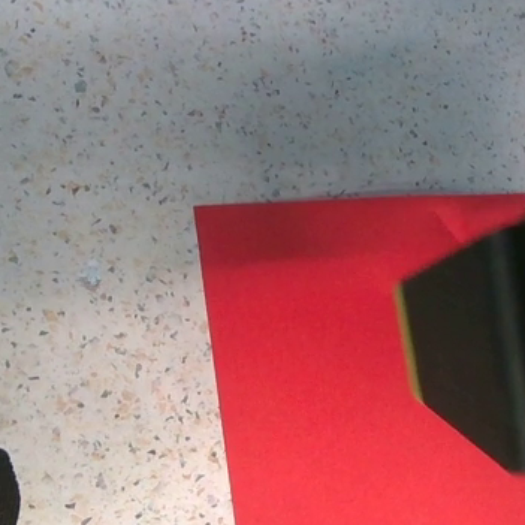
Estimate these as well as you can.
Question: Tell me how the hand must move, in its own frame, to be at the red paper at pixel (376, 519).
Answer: 0.035 m to the right, 0.131 m down, 0.100 m forward.

